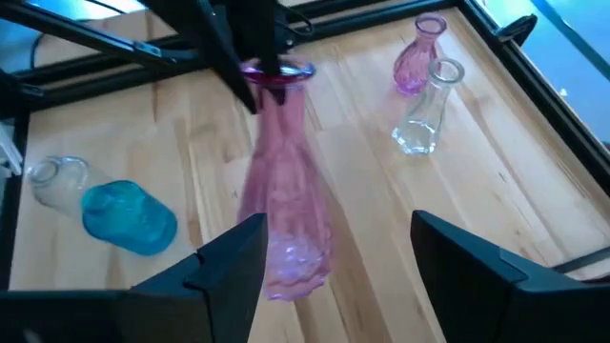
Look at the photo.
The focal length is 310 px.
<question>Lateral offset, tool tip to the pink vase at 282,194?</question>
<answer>left by 0.026 metres</answer>
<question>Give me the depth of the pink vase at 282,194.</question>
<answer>0.168 metres</answer>
